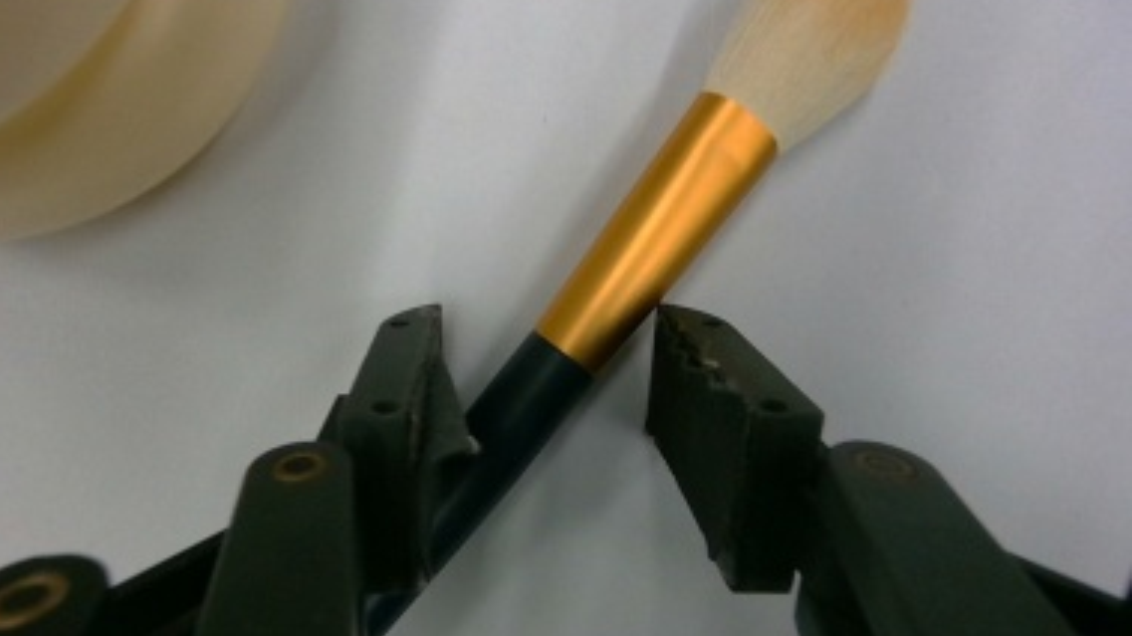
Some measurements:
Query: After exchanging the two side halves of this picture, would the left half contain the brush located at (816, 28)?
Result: yes
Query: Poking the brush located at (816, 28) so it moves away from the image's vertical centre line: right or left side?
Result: left
